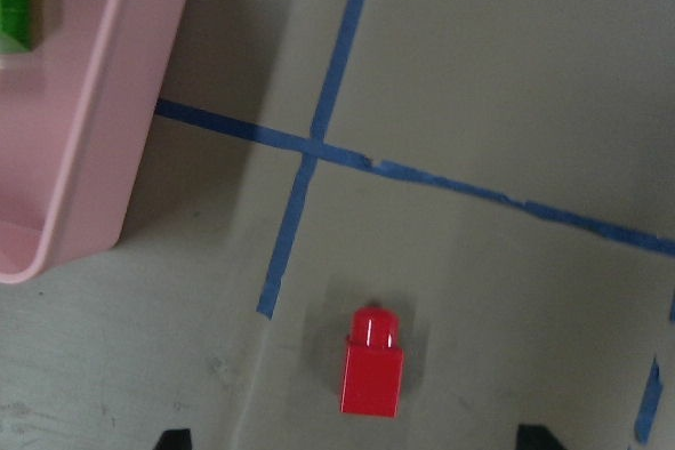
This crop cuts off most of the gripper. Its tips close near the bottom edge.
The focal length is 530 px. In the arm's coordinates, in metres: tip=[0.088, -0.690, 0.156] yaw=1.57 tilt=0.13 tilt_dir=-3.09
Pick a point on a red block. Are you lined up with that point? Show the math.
Red block: pixel (374, 356)
Going straight down, the gripper lands at: (335, 356)
Error right in the image ≈ 0.020 m
Error up in the image ≈ 0.005 m
Image right, in the arm's axes = (cos(yaw), sin(yaw)) = (cos(1.57), sin(1.57)) = (0.001, 1.000)
Image up, in the arm's axes = (-sin(yaw), cos(yaw)) = (-1.000, 0.001)
Move = error right × image right + error up × image up = 0.020 × (0.001, 1.000) + 0.005 × (-1.000, 0.001) = (-0.005, 0.020) m
Target = tip + move = (0.088, -0.690) + (-0.005, 0.020) = (0.083, -0.670) m
Length of the move = √((-0.005)² + 0.020²) = 0.021 m
Lined up (within 0.02 m)? 0.021 ≥ 0.02, so no
